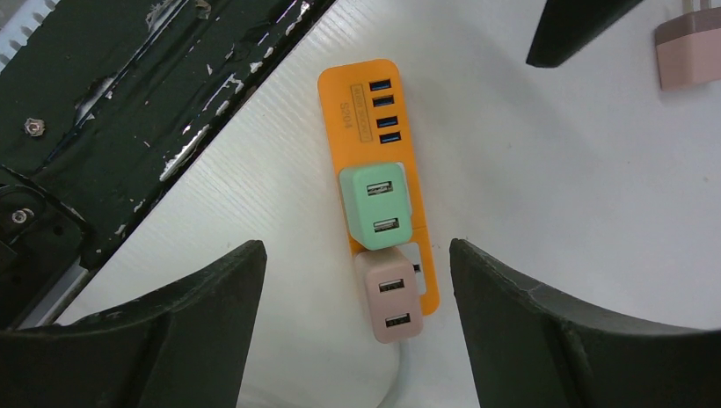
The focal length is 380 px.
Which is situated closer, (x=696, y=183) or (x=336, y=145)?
(x=336, y=145)

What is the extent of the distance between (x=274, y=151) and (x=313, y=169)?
0.03m

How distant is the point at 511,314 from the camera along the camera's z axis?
0.292ft

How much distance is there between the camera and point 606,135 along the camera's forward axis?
0.882 ft

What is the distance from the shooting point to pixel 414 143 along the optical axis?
0.26 m

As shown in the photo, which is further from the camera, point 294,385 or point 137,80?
point 294,385

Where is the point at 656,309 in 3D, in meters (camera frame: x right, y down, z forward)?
(0.223, 0.079, 0.284)

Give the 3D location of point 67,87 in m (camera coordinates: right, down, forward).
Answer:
(-0.180, -0.071, 0.230)

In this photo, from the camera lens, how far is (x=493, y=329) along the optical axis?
0.10 metres

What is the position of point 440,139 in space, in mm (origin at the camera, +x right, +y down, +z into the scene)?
(55, -44, 259)

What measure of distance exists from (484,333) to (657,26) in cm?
28.4

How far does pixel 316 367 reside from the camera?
0.26 m

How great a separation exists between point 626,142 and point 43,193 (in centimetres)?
39.2

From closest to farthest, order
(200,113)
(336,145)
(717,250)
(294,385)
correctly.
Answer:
(336,145) → (200,113) → (294,385) → (717,250)

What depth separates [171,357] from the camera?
0.251ft

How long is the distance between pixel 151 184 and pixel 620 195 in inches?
12.76

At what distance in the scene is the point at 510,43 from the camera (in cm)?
25.7

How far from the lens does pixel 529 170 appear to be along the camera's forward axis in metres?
0.27

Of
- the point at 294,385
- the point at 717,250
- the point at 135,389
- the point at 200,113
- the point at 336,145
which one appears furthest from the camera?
the point at 717,250

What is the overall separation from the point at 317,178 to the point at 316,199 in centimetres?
1.4

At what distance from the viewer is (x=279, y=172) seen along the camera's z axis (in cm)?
25.1

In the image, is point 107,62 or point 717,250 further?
point 717,250

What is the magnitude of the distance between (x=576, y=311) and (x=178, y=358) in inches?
3.29
